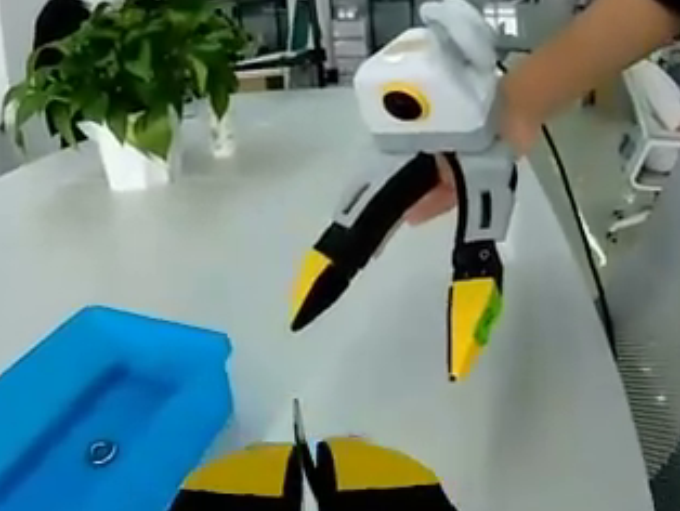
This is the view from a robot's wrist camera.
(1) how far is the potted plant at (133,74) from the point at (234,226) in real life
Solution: 10.4 in
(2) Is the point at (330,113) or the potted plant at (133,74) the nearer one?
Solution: The potted plant at (133,74)
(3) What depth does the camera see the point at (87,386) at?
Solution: 10.8 in
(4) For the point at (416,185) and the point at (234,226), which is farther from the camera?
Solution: The point at (234,226)
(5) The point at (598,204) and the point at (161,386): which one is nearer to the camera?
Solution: The point at (161,386)
